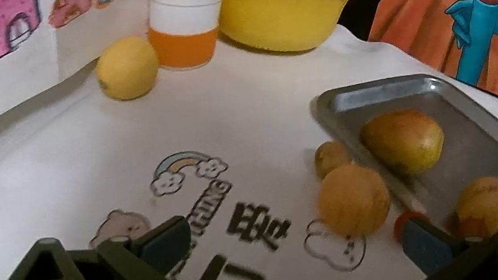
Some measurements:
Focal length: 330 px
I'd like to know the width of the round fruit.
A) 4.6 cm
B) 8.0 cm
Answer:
A) 4.6 cm
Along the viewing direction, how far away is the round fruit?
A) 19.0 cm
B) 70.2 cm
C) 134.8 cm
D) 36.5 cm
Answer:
A) 19.0 cm
